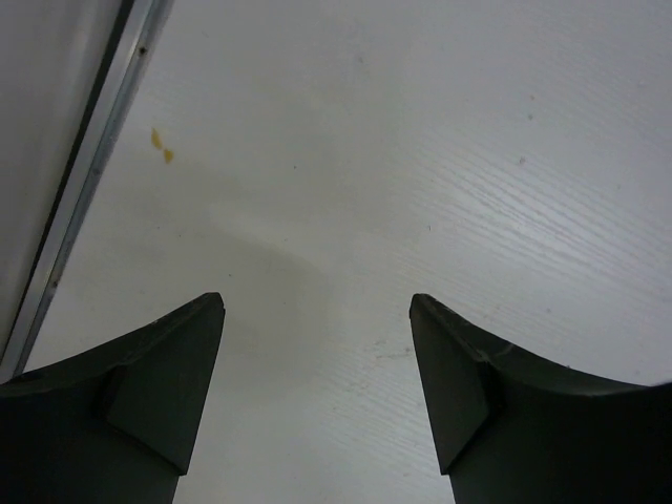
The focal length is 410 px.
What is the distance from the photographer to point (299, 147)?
223mm

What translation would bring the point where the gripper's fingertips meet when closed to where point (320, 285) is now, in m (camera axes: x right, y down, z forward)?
(-0.004, -0.001, 0.083)

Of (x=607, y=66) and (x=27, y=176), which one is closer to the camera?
(x=607, y=66)

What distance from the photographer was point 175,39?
0.217 metres

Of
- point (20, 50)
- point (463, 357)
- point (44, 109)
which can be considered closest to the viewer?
point (463, 357)

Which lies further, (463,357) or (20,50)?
(20,50)

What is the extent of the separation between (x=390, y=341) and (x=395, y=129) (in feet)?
0.389

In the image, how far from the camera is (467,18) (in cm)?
21.6

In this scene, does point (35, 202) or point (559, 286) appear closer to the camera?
point (559, 286)

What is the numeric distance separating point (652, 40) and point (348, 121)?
0.168m

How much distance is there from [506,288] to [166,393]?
19.3cm

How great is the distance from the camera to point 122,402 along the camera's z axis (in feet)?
0.254

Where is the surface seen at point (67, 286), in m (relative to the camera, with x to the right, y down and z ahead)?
(-0.155, 0.016, 0.233)

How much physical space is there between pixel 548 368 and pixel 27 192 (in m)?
0.295

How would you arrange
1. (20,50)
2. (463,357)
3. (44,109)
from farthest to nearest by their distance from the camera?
1. (44,109)
2. (20,50)
3. (463,357)

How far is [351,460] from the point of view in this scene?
24.5 cm

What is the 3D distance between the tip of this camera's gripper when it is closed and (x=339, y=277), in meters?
0.083

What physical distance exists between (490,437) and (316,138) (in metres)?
0.180

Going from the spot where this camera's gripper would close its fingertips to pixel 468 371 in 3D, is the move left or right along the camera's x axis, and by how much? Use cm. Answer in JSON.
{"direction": "right", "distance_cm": 3.5}

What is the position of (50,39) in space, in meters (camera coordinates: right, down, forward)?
(-0.160, -0.121, 0.226)

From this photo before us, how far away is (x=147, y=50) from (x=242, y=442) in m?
0.229

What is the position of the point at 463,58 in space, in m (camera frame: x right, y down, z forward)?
(0.067, -0.107, 0.218)

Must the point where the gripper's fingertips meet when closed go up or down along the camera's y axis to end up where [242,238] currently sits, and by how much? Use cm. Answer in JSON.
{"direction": "up", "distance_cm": 2.7}

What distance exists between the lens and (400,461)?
245 mm

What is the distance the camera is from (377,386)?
23.9 cm

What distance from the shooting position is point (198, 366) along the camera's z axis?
0.121 m

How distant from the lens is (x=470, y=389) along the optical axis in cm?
8.9
